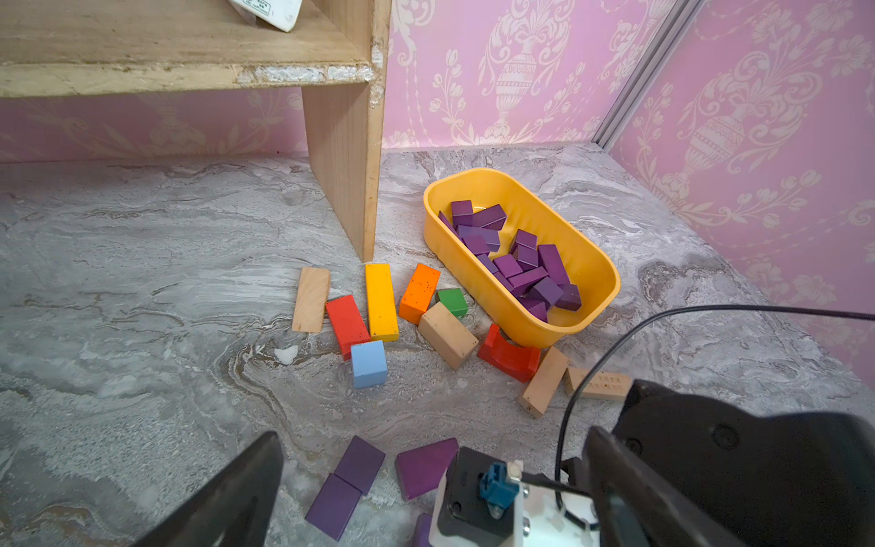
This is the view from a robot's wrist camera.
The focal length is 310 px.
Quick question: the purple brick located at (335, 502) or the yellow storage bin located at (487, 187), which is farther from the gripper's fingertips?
yellow storage bin
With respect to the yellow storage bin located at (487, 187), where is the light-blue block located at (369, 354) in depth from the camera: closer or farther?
closer
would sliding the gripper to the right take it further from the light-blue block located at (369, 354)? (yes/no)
Yes.
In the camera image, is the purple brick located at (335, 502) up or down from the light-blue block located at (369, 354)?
down
